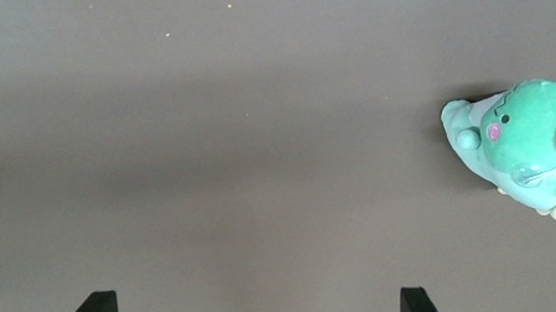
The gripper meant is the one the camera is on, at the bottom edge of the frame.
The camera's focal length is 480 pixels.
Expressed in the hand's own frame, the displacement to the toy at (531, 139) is 0.23 meters to the right, 0.02 meters up and 0.26 meters forward.
